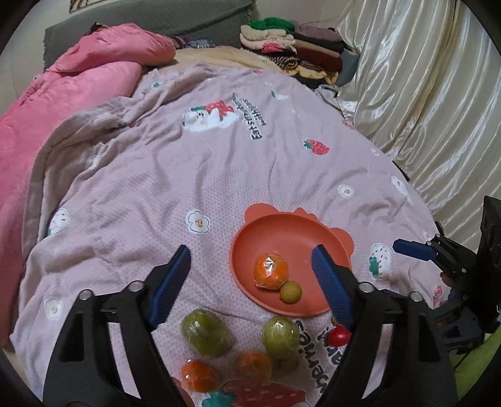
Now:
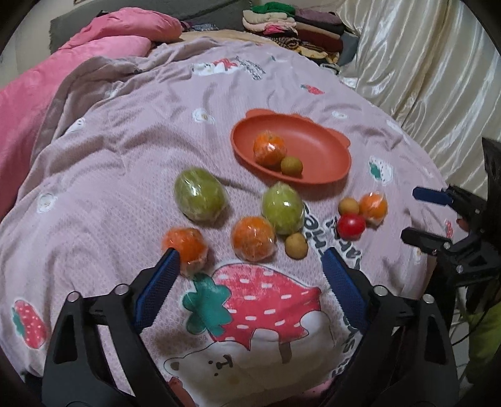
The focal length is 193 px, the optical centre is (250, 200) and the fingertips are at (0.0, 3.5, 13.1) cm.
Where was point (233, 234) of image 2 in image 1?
[237, 366]
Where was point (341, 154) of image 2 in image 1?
[343, 265]
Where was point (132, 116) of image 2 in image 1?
[118, 218]
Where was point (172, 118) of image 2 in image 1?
[162, 224]
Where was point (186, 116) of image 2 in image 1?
[178, 219]
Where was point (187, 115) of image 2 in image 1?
[179, 216]
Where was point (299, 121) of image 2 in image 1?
[303, 221]
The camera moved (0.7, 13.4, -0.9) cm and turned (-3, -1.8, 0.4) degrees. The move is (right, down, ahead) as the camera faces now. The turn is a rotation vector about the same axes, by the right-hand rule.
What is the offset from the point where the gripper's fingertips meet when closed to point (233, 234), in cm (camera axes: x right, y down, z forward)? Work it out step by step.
In image 1: (237, 366)
Lens distortion: too large to triangulate
Estimated depth ≈ 16.0 cm
Right of the camera = (x − centre x) × depth / focal length = (233 − 250) × 16.0 / 193 = -1.4 cm
Down from the camera = (y − centre y) × depth / focal length = (234 − 200) × 16.0 / 193 = 2.8 cm
From the fingertips = (right, down, depth) − fingertips = (-1.4, 2.8, 16.0) − (0.0, 3.5, 13.1) = (-1.4, -0.7, 2.9) cm
Between the fingers? no
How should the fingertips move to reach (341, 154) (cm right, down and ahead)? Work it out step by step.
In image 1: (343, 265)
Lens distortion: too large to triangulate
Estimated depth ≈ 23.7 cm
Right of the camera ≈ 12.3 cm
Down from the camera ≈ -6.3 cm
From the fingertips = (right, down, depth) − fingertips = (12.3, -6.3, 23.7) − (0.0, 3.5, 13.1) = (12.3, -9.8, 10.6) cm
Between the fingers? no
